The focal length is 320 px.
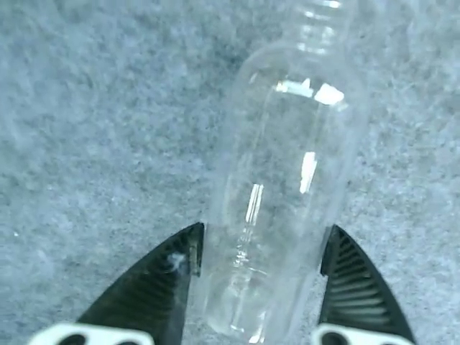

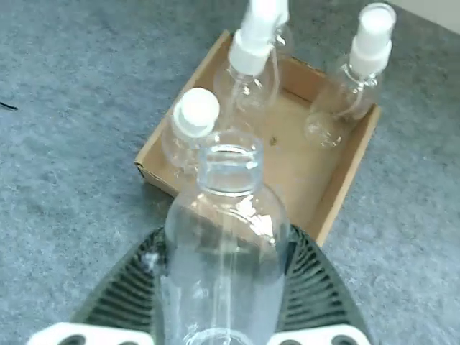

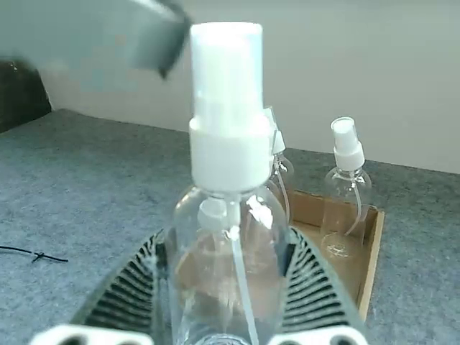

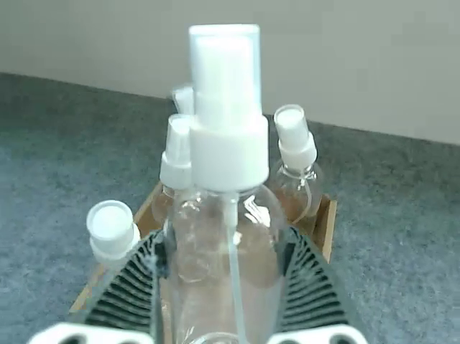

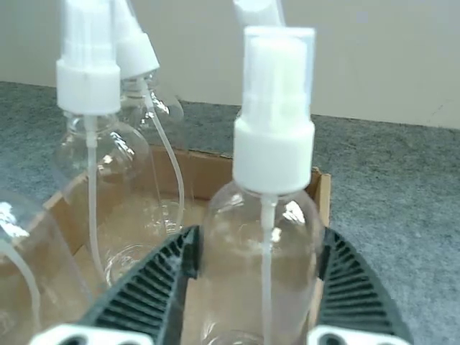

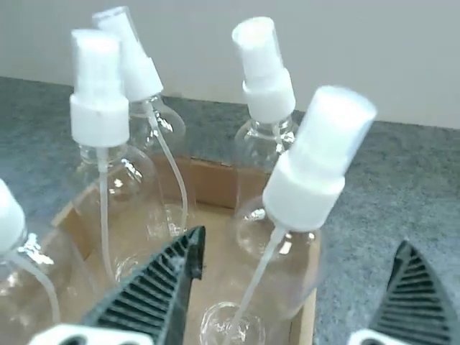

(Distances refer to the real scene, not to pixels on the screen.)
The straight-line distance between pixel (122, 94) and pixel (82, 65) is 2 cm.
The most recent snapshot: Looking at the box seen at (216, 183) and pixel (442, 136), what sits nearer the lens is the box seen at (216, 183).
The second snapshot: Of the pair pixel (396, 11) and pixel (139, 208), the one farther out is pixel (396, 11).
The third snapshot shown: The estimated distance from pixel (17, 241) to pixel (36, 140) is 29 cm.
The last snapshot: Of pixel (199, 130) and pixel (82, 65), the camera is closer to pixel (82, 65).
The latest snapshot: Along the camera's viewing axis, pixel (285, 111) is 15 cm out.
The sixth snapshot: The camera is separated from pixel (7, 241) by 10 cm.
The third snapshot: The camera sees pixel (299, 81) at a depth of 46 cm.
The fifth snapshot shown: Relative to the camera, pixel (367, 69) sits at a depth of 32 cm.
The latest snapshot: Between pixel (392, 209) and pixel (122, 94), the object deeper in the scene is pixel (392, 209).
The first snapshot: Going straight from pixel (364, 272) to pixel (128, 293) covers 7 cm.
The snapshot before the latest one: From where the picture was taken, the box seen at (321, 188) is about 19 cm away.
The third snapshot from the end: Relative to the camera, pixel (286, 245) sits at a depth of 11 cm.
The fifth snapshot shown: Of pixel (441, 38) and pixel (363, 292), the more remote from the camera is pixel (441, 38).
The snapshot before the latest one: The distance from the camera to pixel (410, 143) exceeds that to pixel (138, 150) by 16 cm.
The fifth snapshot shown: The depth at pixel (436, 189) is 25 cm.
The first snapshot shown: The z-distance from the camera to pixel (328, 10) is 11 cm.
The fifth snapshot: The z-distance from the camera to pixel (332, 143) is 31 cm.
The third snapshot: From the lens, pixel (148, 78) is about 57 cm away.
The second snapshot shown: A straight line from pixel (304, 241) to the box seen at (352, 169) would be 16 cm long.
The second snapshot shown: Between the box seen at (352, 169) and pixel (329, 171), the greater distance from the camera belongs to pixel (329, 171).
